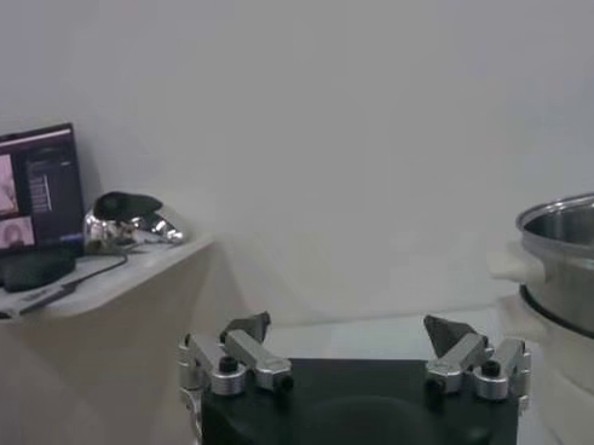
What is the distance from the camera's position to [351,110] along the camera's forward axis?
2.320 ft

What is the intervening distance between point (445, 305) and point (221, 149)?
1.687 feet

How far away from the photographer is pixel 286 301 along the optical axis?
0.794 metres

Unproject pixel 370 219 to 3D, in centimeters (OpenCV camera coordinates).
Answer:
(13.7, -0.6, 72.8)

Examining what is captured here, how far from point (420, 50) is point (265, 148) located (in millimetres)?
324

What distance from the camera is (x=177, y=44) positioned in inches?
30.22

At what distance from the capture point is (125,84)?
31.68 inches

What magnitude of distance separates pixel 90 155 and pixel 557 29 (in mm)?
893

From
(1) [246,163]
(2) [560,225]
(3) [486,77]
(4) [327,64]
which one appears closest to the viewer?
(2) [560,225]

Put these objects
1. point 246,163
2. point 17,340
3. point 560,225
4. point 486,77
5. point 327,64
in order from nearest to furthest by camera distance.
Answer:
point 560,225, point 486,77, point 327,64, point 246,163, point 17,340

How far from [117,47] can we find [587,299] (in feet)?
2.824

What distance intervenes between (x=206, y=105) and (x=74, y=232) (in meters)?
0.364

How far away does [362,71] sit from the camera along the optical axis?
2.275ft

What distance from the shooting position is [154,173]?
2.682 feet

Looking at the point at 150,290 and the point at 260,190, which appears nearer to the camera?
the point at 260,190

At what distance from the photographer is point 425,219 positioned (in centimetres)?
70.4

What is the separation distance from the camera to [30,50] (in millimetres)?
844

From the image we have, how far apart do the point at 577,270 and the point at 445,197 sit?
1.340ft

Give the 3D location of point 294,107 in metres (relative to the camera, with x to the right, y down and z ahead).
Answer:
(-0.003, -0.211, 0.731)

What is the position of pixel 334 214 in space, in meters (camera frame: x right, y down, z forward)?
(0.072, -0.015, 0.743)

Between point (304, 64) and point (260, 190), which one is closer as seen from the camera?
point (304, 64)

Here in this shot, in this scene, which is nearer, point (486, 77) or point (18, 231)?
point (486, 77)

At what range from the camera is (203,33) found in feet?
2.468
